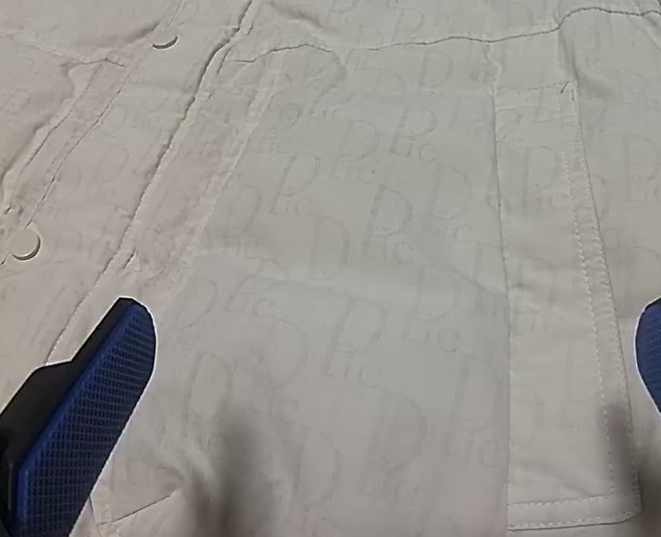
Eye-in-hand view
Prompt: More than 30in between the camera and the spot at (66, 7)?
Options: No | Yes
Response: No

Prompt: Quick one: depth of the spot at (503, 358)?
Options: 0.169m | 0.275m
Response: 0.169m

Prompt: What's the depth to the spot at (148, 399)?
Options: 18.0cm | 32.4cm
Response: 18.0cm

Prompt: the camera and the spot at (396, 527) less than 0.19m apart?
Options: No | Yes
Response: Yes

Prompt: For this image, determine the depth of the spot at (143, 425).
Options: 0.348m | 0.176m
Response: 0.176m

